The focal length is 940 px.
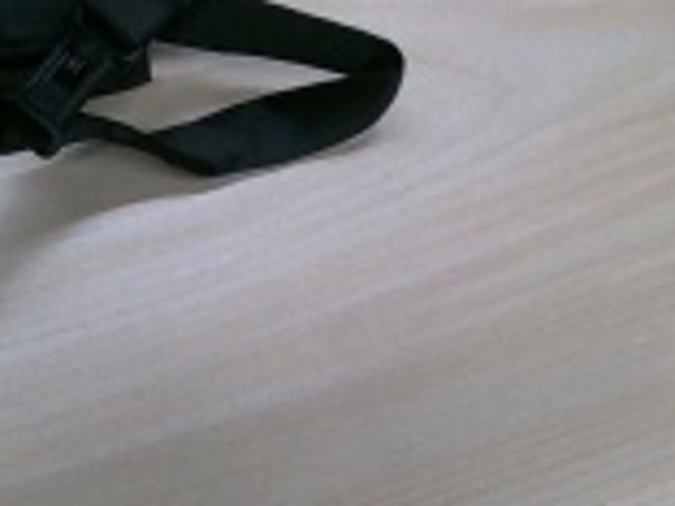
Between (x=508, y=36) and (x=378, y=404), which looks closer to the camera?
(x=378, y=404)

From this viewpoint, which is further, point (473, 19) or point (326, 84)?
point (473, 19)

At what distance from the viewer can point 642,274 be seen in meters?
0.207

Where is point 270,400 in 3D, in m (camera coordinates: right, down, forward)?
(-0.013, 0.028, 0.179)

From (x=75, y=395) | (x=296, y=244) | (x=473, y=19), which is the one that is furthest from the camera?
(x=473, y=19)

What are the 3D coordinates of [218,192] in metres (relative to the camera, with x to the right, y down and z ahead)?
(-0.025, -0.012, 0.192)

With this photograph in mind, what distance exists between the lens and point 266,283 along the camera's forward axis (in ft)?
0.616

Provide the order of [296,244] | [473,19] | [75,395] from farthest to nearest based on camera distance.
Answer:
[473,19], [296,244], [75,395]

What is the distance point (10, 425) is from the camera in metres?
0.167

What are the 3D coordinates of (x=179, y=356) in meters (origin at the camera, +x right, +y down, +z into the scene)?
(-0.031, 0.020, 0.179)

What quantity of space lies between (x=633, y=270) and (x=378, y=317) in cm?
5.6

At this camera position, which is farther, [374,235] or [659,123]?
[659,123]

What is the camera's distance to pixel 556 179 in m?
0.210

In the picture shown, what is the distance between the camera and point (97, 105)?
0.635 ft

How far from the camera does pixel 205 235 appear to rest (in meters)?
0.189

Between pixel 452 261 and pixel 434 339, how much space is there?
17 mm

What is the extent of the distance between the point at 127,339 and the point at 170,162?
3.7cm

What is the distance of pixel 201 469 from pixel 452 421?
50 millimetres

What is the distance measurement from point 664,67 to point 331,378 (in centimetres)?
10.7

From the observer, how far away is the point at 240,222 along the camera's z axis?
7.52 inches

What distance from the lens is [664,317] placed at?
20.4 centimetres

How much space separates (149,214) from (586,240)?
91 millimetres

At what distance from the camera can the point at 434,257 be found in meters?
0.198
